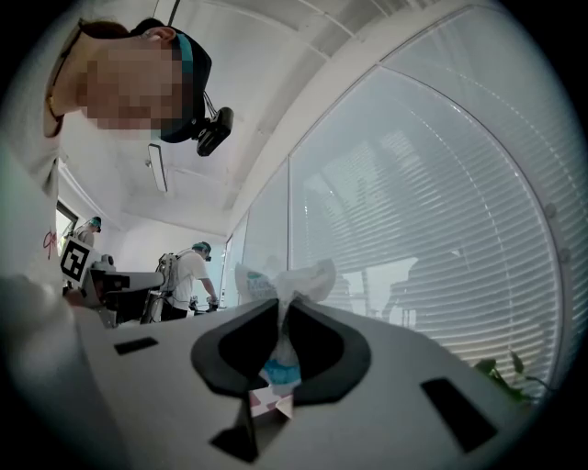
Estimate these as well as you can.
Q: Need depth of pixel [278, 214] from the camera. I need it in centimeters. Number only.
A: 116.9
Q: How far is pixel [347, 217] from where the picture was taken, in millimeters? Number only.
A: 590
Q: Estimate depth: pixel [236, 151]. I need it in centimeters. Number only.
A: 223.7
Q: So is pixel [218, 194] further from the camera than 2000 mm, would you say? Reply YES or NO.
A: YES
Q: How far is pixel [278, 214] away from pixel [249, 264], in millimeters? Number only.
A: 735
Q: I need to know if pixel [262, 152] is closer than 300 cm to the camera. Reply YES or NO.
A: YES
